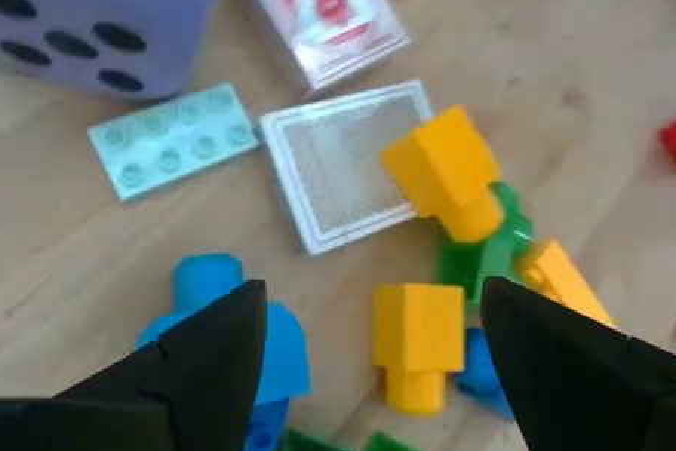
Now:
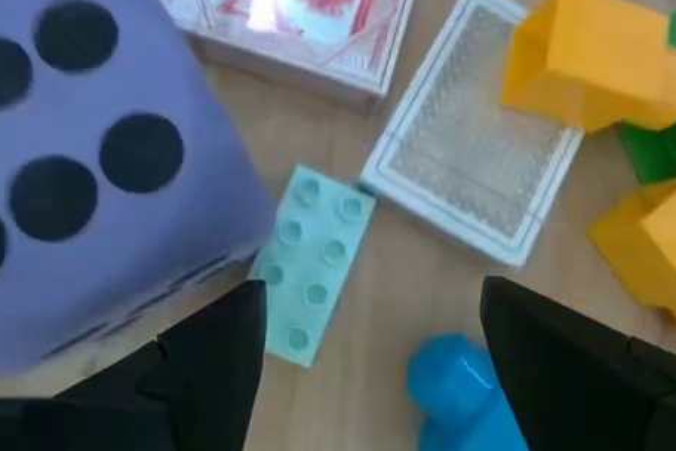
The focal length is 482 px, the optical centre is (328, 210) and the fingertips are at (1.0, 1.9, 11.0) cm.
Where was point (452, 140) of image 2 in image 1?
[333, 147]
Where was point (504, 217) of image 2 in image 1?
[327, 218]
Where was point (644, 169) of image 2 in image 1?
[438, 276]
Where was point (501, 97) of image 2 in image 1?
[382, 151]
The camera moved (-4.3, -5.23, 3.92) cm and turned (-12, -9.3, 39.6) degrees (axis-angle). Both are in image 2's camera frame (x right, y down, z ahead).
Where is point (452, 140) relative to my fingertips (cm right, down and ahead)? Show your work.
Same point in image 1: (333, 147)
Lens distortion: small
With the camera's turn undone = (333, 147) rotated by (12, 9.3, -39.6) degrees = (329, 32)
Shift in x = 329 - 452 = -123 px
Pixels from centre = 329 - 328 = 1 px
Depth = (focal length × move right - pixels from centre × move ahead) / shift = (482 × (-4.3) - 1 × 3.92) / (-123) = (-2072.6 - 3.92) / (-123) = -2076.52 / (-123) = 16.9 cm
Right of the camera = (x - centre x) × depth / focal length = (452 - 328) × 16.9 / 482 = 4.3 cm
Down from the camera = (y - centre y) × depth / focal length = (140 - 210) × 16.9 / 482 = -2.5 cm
Offset = (right, down, depth) - fingertips = (4.3, -2.5, 16.9) - (1.0, 1.9, 11.0) = (3.3, -4.4, 5.9) cm
Is that point where the fingertips would close? no
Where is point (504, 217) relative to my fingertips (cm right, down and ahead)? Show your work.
Same point in image 1: (327, 218)
Lens distortion: small
With the camera's turn undone = (327, 218) rotated by (12, 9.3, -39.6) degrees = (372, 95)
Shift in x = 372 - 504 = -132 px
Pixels from centre = 372 - 328 = 44 px
Depth = (focal length × move right - pixels from centre × move ahead) / shift = (482 × (-4.3) - 44 × 3.92) / (-132) = (-2072.6 - 172.48) / (-132) = -2245.08 / (-132) = 17.0 cm
Right of the camera = (x - centre x) × depth / focal length = (504 - 328) × 17.0 / 482 = 6.2 cm
Down from the camera = (y - centre y) × depth / focal length = (217 - 210) × 17.0 / 482 = 0.2 cm
Offset = (right, down, depth) - fingertips = (6.2, 0.2, 17.0) - (1.0, 1.9, 11.0) = (5.2, -1.7, 6.0) cm
Is that point where the fingertips would close? no
